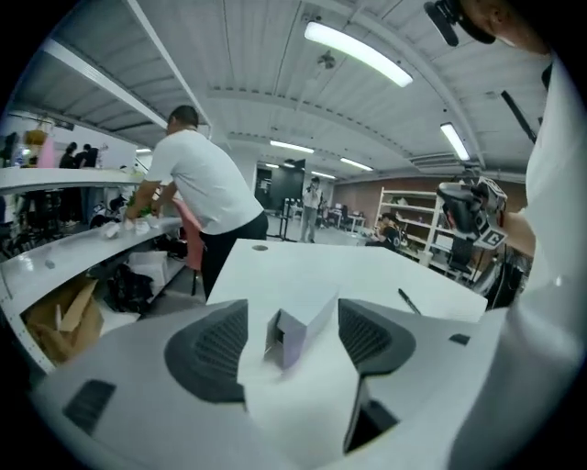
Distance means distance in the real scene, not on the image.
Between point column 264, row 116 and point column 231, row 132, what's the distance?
~151 cm

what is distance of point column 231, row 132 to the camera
Around 336 cm.

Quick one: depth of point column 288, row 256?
The depth is 42 cm.

